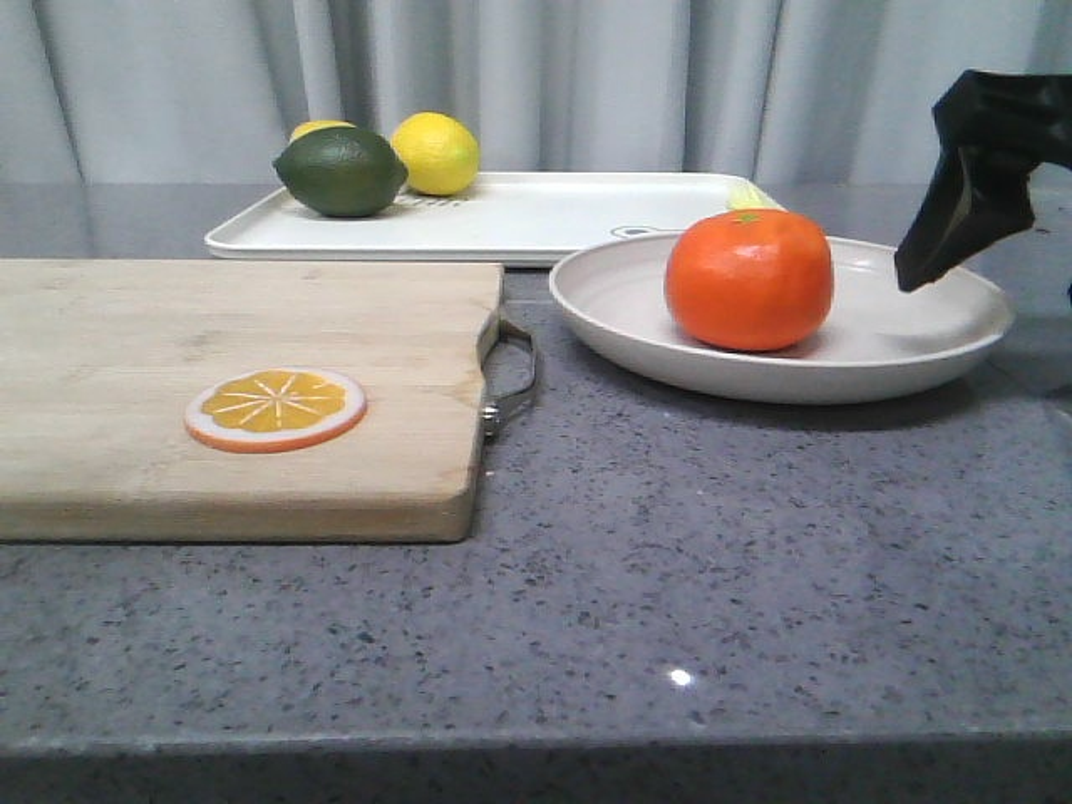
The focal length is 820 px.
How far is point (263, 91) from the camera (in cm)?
72.9
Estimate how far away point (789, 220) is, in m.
0.344
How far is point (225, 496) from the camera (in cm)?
22.9
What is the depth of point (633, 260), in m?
0.448
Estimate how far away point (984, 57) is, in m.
0.738
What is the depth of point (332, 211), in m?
0.589
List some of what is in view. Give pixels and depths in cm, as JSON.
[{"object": "green lime", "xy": [335, 171], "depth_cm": 57.4}]
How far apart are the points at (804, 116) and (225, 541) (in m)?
0.682
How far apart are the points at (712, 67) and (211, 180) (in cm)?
46.9
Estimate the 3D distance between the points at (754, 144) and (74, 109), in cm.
61.6
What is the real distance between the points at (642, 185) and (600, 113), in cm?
9.4
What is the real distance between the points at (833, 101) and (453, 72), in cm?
36.5
